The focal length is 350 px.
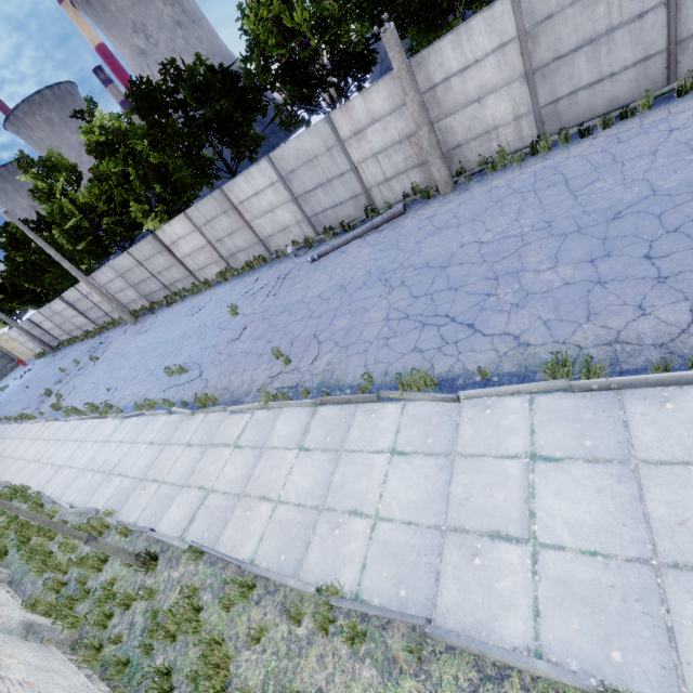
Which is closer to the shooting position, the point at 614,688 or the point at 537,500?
the point at 614,688

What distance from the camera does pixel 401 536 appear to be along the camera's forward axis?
4.52m

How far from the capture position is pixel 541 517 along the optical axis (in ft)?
12.7

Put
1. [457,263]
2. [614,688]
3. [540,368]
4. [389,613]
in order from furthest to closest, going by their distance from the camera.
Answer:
[457,263] > [540,368] > [389,613] > [614,688]

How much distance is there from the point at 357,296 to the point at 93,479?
9.55 m

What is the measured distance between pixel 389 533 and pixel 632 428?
3.21 meters

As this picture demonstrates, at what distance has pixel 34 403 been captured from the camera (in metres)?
22.3

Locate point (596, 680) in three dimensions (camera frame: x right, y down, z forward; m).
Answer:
(2.01, 2.69, 2.79)

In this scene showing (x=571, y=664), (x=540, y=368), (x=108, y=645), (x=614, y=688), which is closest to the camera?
(x=614, y=688)

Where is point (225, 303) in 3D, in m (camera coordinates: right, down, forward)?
(-5.53, -1.96, 15.86)

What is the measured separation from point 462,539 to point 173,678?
4449mm

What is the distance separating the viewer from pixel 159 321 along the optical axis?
20.3 meters

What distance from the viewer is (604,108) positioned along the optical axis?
375 inches

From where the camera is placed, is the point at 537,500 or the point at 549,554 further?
the point at 537,500

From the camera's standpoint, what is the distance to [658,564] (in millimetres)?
3156

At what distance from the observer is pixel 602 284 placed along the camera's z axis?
5.66 m

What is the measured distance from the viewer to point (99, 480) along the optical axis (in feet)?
33.2

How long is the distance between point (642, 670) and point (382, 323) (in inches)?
253

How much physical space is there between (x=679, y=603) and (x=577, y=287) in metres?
4.48

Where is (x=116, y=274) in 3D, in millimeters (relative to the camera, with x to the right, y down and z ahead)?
(-15180, -4750, 22859)

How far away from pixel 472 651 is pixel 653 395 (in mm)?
3489

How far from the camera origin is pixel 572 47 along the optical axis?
349 inches
